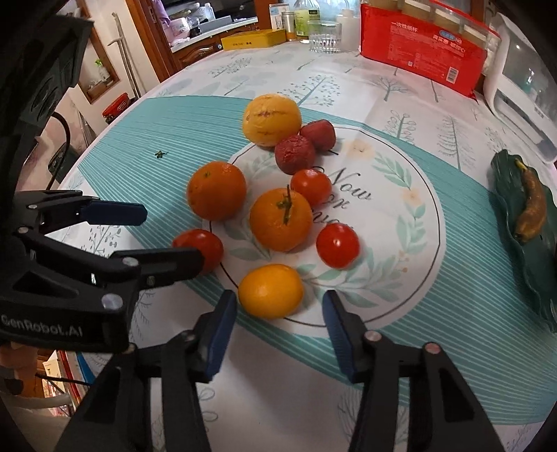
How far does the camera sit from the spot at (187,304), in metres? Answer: Its depth is about 0.136 metres.
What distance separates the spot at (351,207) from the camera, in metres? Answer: Maybe 0.154 metres.
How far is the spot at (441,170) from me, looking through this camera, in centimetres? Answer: Roughly 16.2 centimetres from the viewpoint.
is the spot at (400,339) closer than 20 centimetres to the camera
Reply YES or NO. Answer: YES.
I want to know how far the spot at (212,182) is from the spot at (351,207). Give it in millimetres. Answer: Close to 103 millimetres.
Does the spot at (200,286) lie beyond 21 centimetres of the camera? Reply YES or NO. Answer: NO.
